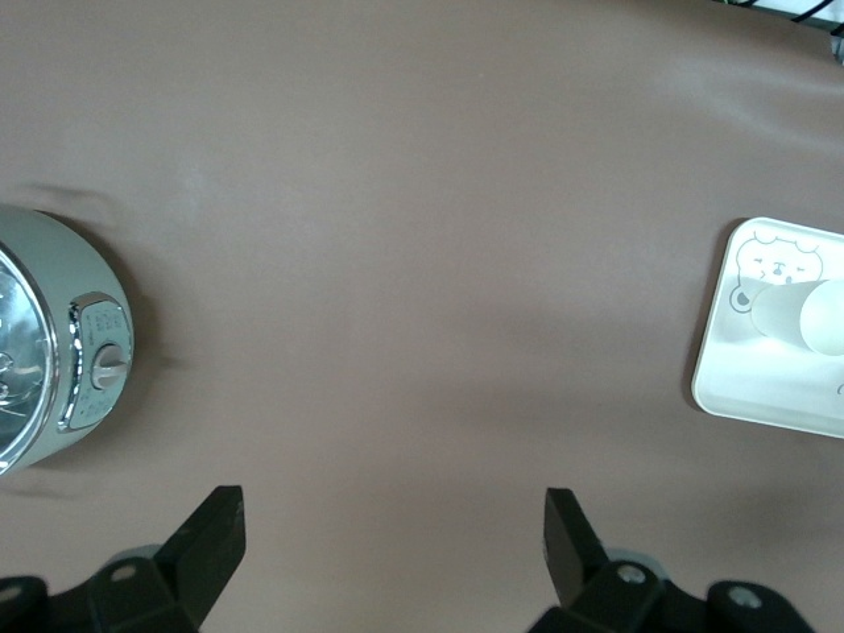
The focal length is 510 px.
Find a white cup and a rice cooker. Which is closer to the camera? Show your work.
White cup: at (801, 315), depth ≈ 48.1 cm
Rice cooker: at (66, 319), depth ≈ 40.9 cm
Depths: 40.9 < 48.1
Closer to the camera: rice cooker
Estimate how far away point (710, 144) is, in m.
0.546
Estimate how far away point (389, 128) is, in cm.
52.3
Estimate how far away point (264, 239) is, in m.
0.526
